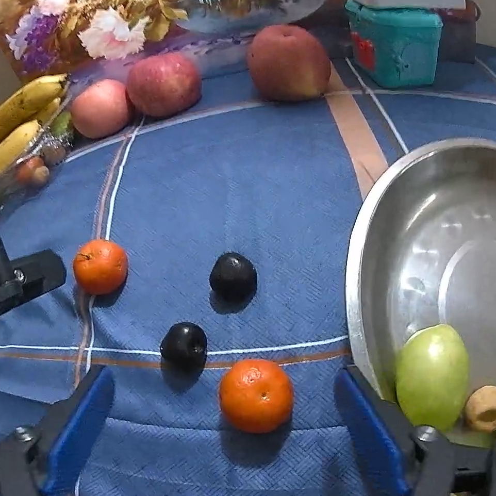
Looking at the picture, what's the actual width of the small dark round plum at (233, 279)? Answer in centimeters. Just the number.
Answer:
2.8
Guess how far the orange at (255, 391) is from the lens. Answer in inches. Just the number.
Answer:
5.4
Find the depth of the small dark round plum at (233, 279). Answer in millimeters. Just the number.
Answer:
179
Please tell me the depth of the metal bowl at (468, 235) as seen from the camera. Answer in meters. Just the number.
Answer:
0.162
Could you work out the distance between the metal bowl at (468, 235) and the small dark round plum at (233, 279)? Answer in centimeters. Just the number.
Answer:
16.1
